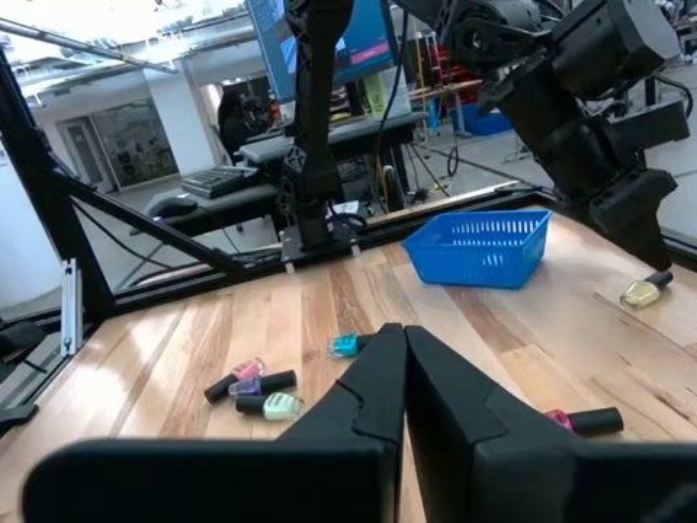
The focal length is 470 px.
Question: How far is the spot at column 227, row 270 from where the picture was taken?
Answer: 75cm

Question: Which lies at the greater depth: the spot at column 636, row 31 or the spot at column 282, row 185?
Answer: the spot at column 282, row 185

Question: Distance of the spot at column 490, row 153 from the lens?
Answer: 496cm

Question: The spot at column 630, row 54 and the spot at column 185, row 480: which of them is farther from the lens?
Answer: the spot at column 630, row 54

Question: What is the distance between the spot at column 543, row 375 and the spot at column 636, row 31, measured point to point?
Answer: 26cm

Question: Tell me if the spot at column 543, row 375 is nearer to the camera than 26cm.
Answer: no

